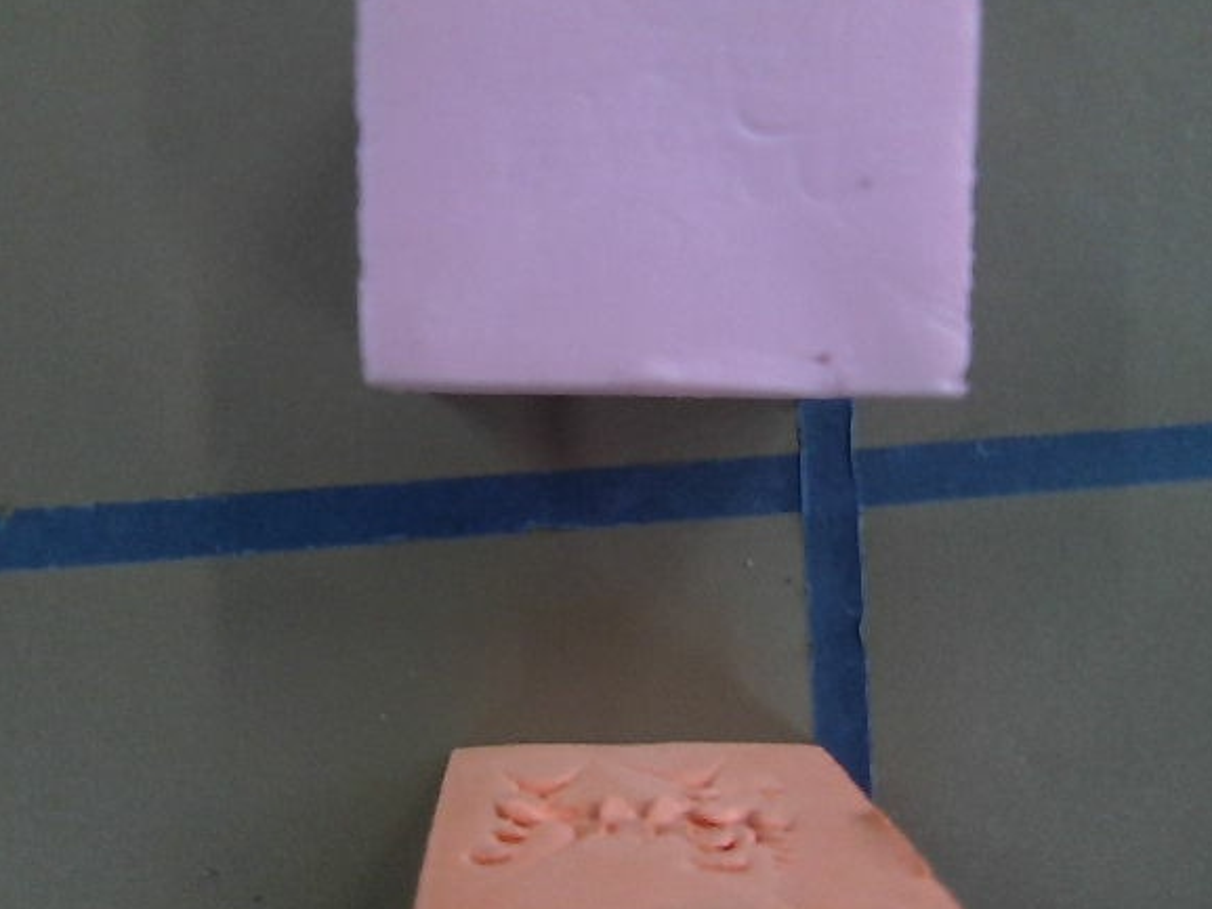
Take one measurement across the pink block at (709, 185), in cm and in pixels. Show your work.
True size ≈ 6.1 cm
Edges: (362, 185), (971, 185)
Size in pixels = 971 - 362 = 609 px
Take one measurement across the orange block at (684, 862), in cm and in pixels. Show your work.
True size ≈ 6.0 cm
Edges: (425, 862), (923, 862)
Size in pixels = 923 - 425 = 498 px
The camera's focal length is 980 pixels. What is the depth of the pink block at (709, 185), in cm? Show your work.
Depth = focal length × true size / size in pixels = 980 × 6.1 / 609 = 9.8 cm
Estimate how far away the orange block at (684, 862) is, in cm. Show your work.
Depth = focal length × true size / size in pixels = 980 × 6.0 / 498 = 11.8 cm
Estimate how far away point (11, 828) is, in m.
0.156
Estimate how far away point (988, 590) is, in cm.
16.4
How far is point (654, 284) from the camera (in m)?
0.098
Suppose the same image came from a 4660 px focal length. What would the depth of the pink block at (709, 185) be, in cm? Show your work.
Depth = focal length × true size / size in pixels = 4660 × 6.1 / 609 = 46.7 cm
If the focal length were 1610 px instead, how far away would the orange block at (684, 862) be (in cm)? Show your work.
Depth = focal length × true size / size in pixels = 1610 × 6.0 / 498 = 19.4 cm
